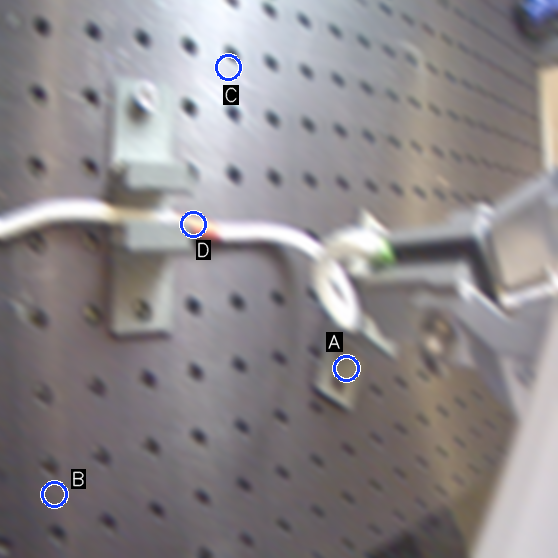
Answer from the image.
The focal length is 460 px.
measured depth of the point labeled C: 23.2 cm
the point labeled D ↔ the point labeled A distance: 11.6 cm
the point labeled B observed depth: 18.1 cm
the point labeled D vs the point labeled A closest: The point labeled D
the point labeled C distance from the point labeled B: 18.1 cm
